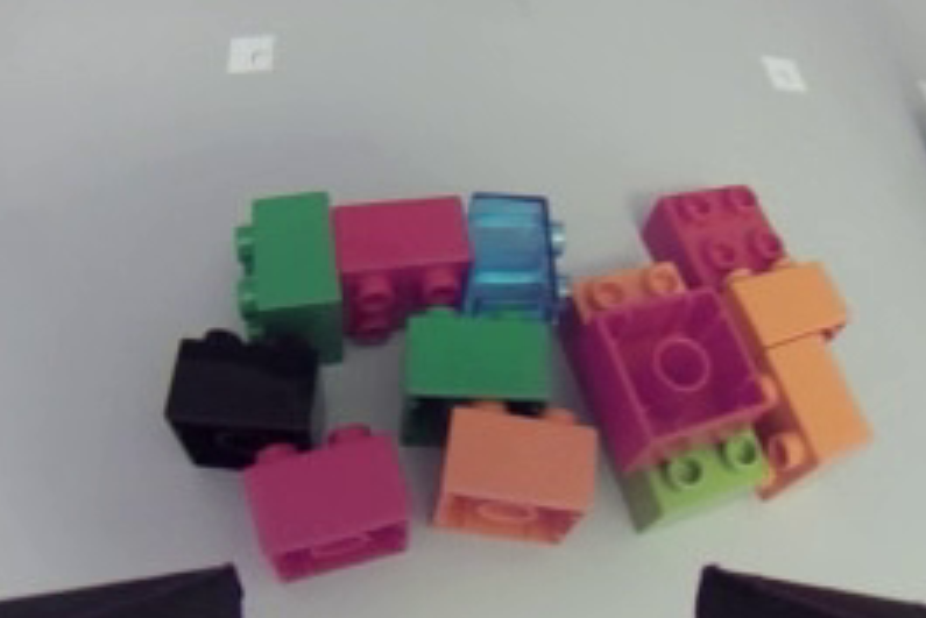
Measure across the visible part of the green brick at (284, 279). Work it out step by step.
True size ≈ 2.2 cm
Endpoints: (241, 282), (335, 276)
Size in pixels = √((335 - 241)² + (282 - 276)²) = 94 px
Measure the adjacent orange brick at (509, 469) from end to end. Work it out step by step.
True size ≈ 3.1 cm
Endpoints: (444, 459), (592, 483)
Size in pixels = √((592 - 444)² + (483 - 459)²) = 150 px
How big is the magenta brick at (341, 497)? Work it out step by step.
True size ≈ 2.9 cm
Endpoints: (257, 521), (398, 482)
Size in pixels = √((398 - 257)² + (521 - 482)²) = 146 px
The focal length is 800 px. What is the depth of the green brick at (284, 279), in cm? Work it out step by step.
Distance = focal length × true size / size in pixels = 800 × 2.2 / 94 = 18.7 cm
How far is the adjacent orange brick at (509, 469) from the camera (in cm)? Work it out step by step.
Distance = focal length × true size / size in pixels = 800 × 3.1 / 150 = 16.5 cm
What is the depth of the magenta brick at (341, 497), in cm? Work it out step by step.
Distance = focal length × true size / size in pixels = 800 × 2.9 / 146 = 15.9 cm
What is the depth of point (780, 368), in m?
0.182
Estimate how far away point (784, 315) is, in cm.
18.9
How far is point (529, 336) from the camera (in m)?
0.176
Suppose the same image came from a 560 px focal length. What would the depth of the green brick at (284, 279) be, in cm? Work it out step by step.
Distance = focal length × true size / size in pixels = 560 × 2.2 / 94 = 13.1 cm
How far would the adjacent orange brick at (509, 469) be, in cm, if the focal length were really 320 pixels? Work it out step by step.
Distance = focal length × true size / size in pixels = 320 × 3.1 / 150 = 6.6 cm
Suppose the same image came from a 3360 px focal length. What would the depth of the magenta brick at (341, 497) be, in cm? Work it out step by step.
Distance = focal length × true size / size in pixels = 3360 × 2.9 / 146 = 66.7 cm
